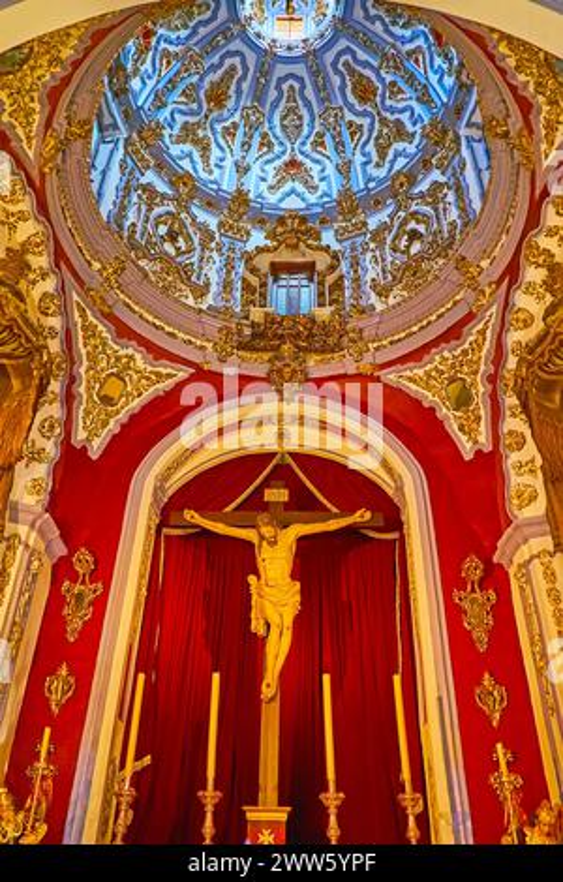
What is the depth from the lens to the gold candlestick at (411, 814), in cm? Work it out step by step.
Edges: (405, 790), (417, 843)
Actual size across the view ≈ 37.4 cm
Size in the image = √((417 - 405)² + (843 - 790)²) = 54 px
Focal length ≈ 750 px
Distance from the camera = focal length × actual size / size in the image = 750 × 37.4 / 54 = 519.4 cm
